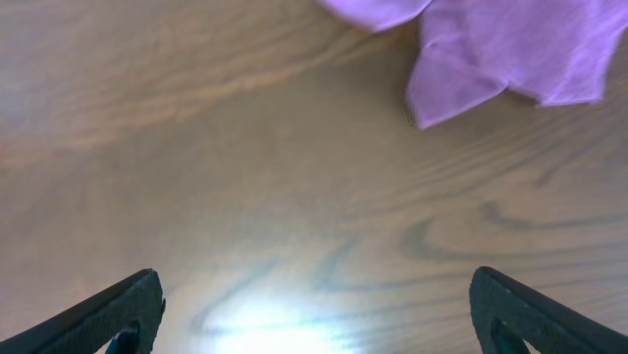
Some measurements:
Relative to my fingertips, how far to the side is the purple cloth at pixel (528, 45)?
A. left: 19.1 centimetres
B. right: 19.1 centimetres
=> B. right: 19.1 centimetres
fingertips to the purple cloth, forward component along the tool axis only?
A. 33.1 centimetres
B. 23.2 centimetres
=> B. 23.2 centimetres
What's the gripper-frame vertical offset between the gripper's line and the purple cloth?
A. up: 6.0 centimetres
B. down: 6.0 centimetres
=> A. up: 6.0 centimetres
